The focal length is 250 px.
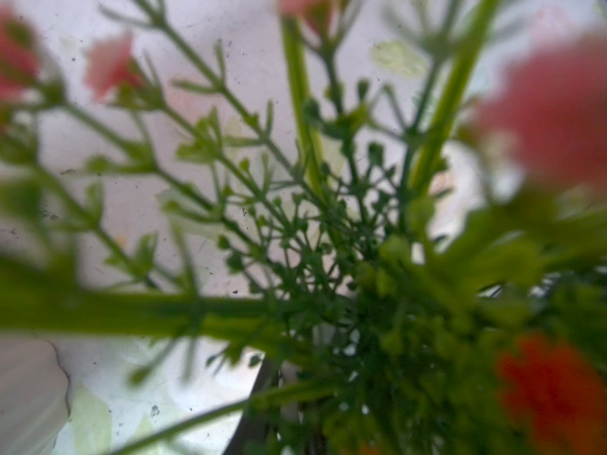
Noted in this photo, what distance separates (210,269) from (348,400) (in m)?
0.112

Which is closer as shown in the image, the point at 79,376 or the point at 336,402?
the point at 336,402

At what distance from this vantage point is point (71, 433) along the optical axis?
0.145 m

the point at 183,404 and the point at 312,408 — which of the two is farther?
the point at 183,404

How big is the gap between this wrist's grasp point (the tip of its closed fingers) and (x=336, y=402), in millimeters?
29

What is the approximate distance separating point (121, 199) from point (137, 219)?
0.58 inches

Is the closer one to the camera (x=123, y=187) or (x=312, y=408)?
(x=312, y=408)

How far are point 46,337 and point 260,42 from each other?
0.685 ft

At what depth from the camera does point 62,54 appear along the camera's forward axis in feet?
0.472

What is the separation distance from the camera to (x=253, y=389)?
82 mm

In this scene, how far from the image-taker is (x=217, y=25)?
158 millimetres

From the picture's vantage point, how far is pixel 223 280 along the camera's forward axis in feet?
0.519

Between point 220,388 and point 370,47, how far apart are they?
23.1cm

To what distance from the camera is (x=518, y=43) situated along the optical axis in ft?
0.635

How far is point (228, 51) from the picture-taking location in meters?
0.159

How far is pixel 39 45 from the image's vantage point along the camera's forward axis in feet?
0.464

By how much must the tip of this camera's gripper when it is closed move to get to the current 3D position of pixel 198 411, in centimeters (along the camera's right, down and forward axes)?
(-6.1, 5.7, 5.9)

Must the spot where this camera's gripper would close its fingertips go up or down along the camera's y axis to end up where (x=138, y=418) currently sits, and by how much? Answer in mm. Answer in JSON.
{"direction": "down", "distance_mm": 58}

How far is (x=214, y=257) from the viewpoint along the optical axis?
6.19 inches

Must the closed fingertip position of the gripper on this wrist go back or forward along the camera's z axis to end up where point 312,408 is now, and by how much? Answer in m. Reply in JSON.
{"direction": "back", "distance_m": 0.019}

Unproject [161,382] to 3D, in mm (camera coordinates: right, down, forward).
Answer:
(-85, 87, 152)

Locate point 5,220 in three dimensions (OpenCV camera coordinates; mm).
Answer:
(-170, -3, 138)

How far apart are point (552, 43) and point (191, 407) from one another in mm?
348

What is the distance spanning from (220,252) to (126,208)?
0.200 feet

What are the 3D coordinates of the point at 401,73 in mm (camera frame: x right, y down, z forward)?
(68, -101, 178)
